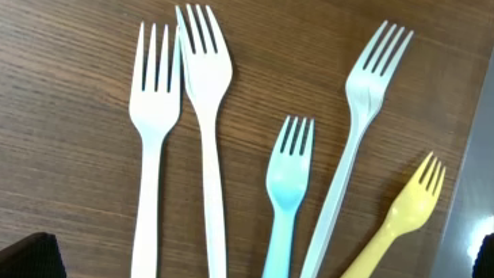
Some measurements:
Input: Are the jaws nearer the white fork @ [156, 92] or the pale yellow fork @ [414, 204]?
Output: The white fork
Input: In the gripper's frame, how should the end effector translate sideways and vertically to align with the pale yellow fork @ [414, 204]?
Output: Right: 3.5 inches, then down: 4.2 inches
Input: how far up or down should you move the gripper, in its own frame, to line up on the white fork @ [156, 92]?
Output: Down: 1.2 inches
